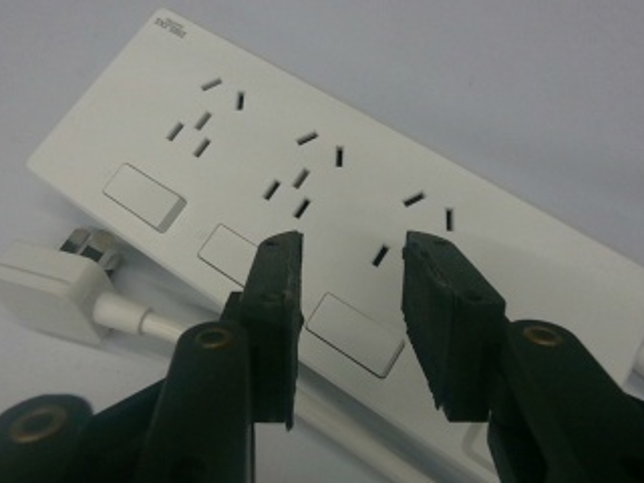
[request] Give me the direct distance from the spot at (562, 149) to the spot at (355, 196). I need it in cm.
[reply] 9.3 cm.
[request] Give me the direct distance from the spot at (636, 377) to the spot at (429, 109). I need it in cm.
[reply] 12.6 cm.
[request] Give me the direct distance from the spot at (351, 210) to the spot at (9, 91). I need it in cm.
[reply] 17.3 cm.
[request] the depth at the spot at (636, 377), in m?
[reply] 0.153 m.
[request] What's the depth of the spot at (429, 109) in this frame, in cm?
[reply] 18.5 cm.
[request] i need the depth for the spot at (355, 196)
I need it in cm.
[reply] 15.0 cm.
